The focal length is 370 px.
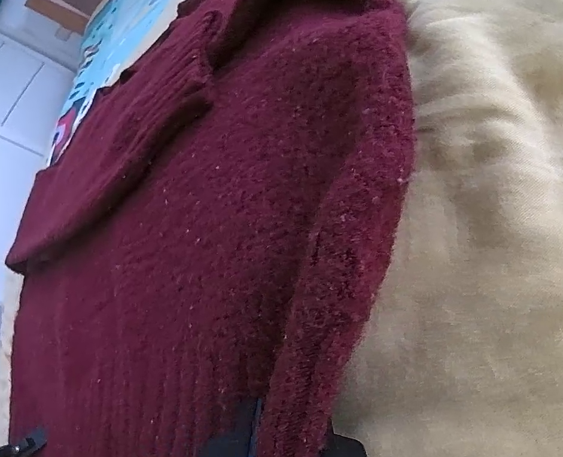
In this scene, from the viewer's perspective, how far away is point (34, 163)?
131.6 centimetres

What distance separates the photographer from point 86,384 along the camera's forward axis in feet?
0.641

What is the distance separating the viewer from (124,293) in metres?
0.189

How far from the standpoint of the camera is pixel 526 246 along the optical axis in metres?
0.081

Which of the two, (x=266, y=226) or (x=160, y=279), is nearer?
(x=266, y=226)

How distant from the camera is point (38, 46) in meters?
1.559

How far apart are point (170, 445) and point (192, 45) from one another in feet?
0.744

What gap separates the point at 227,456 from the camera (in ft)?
0.253

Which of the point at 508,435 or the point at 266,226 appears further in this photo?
the point at 266,226

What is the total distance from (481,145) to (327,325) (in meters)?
0.072

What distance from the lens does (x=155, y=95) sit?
228 millimetres

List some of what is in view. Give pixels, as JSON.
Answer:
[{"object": "colourful patterned sheet", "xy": [115, 51]}]

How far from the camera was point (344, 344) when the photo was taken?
82 mm

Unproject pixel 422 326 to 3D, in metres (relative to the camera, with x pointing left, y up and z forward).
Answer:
(-0.038, -0.025, 0.093)

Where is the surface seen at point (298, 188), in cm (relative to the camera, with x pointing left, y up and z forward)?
(-0.6, 1.4, 12.9)

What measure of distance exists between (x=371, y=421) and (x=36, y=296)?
0.375m

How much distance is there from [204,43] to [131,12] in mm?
978

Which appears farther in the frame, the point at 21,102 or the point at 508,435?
the point at 21,102
